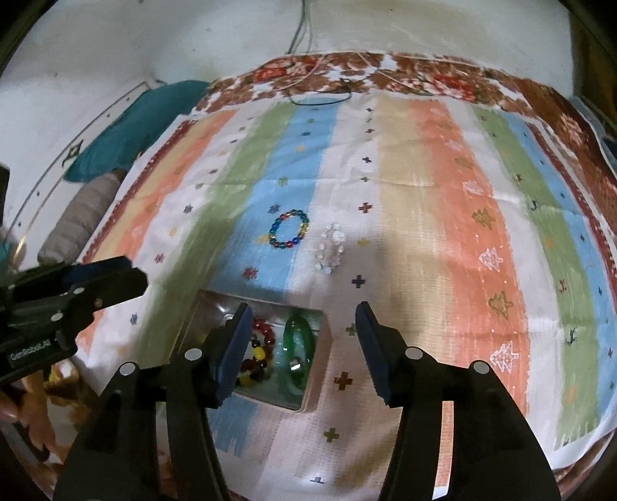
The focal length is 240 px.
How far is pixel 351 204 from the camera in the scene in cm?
34.0

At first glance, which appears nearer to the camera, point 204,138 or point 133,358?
point 133,358

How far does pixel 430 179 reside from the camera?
1.119 ft

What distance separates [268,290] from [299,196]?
16.3 centimetres

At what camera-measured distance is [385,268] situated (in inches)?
10.81

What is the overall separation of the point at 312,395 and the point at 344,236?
20.2 cm

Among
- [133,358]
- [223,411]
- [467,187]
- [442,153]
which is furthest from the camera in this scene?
[442,153]

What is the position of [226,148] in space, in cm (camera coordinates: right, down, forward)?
(-19.8, -25.3, 52.0)

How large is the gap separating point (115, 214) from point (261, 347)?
58.5 cm

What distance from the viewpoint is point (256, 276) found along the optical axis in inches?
12.13

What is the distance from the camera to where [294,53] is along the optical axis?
0.72 m

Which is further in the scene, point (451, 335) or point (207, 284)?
point (207, 284)

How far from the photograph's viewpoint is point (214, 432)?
0.19m

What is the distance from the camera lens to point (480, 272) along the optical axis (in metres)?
0.25

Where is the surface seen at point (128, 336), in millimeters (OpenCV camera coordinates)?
(-282, 133, 278)

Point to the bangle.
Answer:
(297, 355)

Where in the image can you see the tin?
(316, 389)

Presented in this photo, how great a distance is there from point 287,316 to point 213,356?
155mm

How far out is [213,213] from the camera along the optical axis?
0.39 metres
